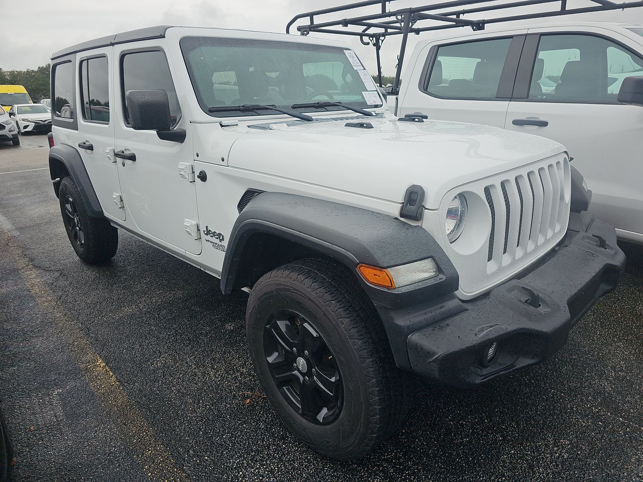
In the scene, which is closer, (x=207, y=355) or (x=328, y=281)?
(x=328, y=281)

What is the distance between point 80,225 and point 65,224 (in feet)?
1.46

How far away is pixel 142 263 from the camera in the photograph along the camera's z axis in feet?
14.7

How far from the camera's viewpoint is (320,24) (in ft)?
21.5

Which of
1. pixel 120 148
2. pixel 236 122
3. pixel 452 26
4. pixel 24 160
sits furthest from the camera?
pixel 24 160

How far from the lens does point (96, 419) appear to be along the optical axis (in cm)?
236

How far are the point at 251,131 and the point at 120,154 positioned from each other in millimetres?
1264

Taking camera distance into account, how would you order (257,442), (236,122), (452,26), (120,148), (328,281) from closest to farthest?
(328,281) < (257,442) < (236,122) < (120,148) < (452,26)

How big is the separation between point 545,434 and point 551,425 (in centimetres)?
8

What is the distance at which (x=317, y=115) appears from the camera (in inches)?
119

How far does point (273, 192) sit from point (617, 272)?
170 cm

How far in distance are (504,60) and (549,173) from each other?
2.19 meters

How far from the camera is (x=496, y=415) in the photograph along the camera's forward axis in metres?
2.32

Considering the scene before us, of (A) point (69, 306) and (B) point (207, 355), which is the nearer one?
(B) point (207, 355)

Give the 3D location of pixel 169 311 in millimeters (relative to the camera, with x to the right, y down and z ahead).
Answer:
(-1135, 523, 3504)

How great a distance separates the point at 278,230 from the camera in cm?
192

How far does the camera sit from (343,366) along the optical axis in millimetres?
1778

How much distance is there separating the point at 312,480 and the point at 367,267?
3.29 feet

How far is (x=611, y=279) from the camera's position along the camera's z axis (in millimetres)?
2309

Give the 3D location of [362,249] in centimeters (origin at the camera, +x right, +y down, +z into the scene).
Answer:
(14, 3, 161)

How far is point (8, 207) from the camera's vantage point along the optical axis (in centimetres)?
698

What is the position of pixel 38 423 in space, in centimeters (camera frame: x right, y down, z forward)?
(-141, 91, 234)

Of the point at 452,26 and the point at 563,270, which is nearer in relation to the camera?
the point at 563,270
